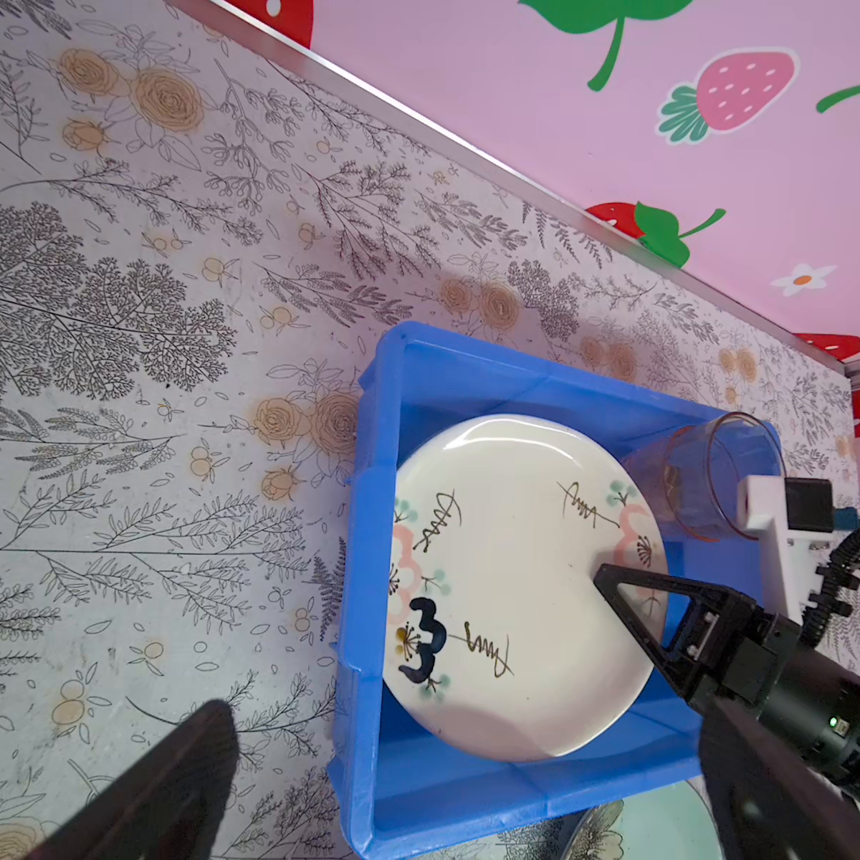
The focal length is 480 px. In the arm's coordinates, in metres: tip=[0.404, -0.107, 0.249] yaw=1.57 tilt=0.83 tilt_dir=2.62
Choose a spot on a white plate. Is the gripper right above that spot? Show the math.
White plate: at (512, 597)
Where the gripper would land: (282, 623)
Offset right in the picture ≈ 0.133 m
Offset up in the picture ≈ 0.012 m
Picture right, in the arm's axes = (cos(yaw), sin(yaw)) = (cos(1.57), sin(1.57)) = (0.001, 1.000)
Picture up, in the arm's axes = (-sin(yaw), cos(yaw)) = (-1.000, 0.001)
Move = offset right × picture right + offset up × picture up = 0.133 × (0.001, 1.000) + 0.012 × (-1.000, 0.001) = (-0.012, 0.133) m
Goal = tip + move = (0.404, -0.107) + (-0.012, 0.133) = (0.392, 0.026) m
Distance to move = √((-0.012)² + 0.133²) = 0.134 m
Lined up (within 0.02 m)? 0.134 ≥ 0.02, so no
